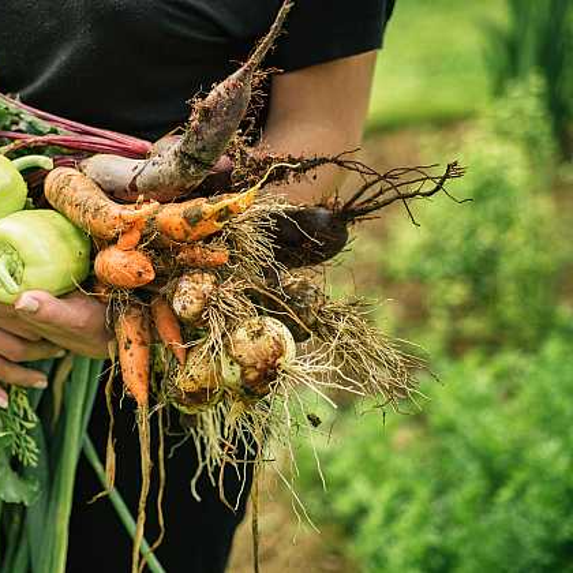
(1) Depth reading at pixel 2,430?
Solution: 1.29 m.
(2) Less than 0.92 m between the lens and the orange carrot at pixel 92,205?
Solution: No.
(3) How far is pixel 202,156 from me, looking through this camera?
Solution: 1.17 m.
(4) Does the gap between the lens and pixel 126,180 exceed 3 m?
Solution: No.
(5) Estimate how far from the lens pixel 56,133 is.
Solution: 1.27 m.
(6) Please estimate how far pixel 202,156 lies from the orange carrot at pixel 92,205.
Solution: 0.09 m.
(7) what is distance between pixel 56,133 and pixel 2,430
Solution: 0.24 m.
